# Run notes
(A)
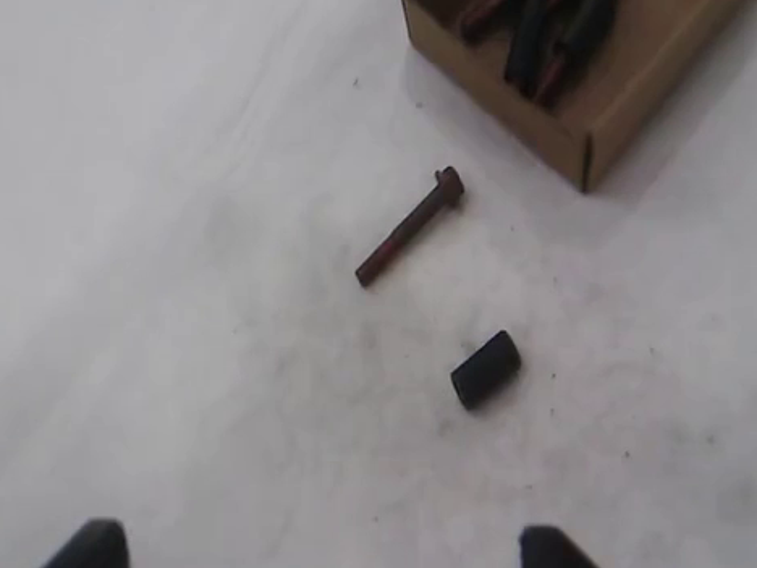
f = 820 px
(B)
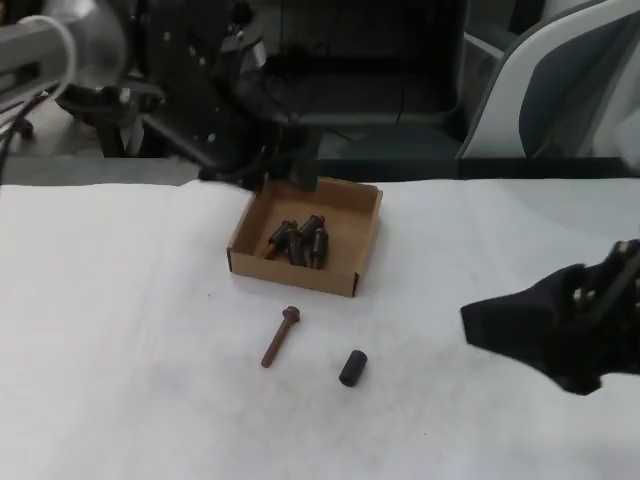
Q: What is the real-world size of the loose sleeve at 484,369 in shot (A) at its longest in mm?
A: 33
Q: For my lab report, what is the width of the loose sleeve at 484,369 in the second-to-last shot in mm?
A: 20
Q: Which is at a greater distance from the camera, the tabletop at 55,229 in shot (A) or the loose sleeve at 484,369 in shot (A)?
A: tabletop
